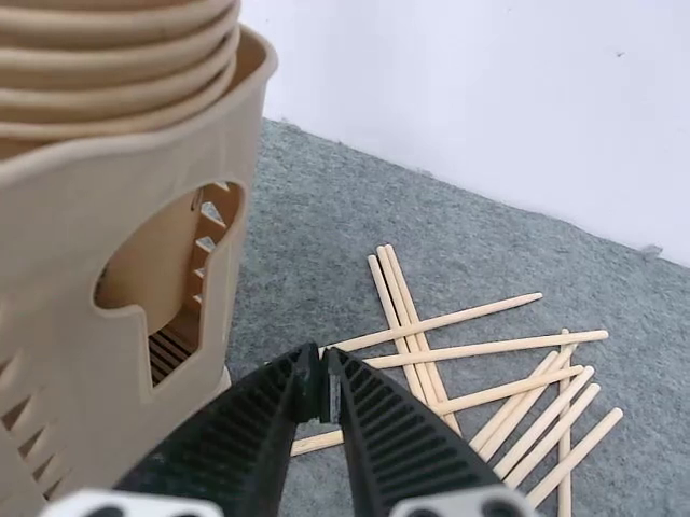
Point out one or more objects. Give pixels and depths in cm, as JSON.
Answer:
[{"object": "wooden chopsticks", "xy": [492, 351], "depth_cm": 29.4}]

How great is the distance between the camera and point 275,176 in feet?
1.22

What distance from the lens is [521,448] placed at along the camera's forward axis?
249 millimetres

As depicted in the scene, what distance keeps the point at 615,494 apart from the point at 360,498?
221 mm

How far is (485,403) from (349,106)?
0.26m

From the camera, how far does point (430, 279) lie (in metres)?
0.33

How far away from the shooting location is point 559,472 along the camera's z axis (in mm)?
245

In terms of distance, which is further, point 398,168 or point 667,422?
point 398,168

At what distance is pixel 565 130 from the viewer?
375mm

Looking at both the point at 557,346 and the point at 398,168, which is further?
the point at 398,168

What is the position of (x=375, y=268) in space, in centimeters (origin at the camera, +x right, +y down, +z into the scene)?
(2.2, 0.8, 32.5)

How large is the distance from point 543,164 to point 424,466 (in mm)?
362

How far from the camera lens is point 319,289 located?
0.994ft

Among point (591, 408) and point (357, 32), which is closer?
point (591, 408)

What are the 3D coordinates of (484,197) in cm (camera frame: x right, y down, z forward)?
(12.1, -5.0, 41.6)

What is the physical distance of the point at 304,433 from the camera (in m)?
0.23

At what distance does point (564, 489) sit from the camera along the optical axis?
239 millimetres

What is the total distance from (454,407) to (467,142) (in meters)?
0.23
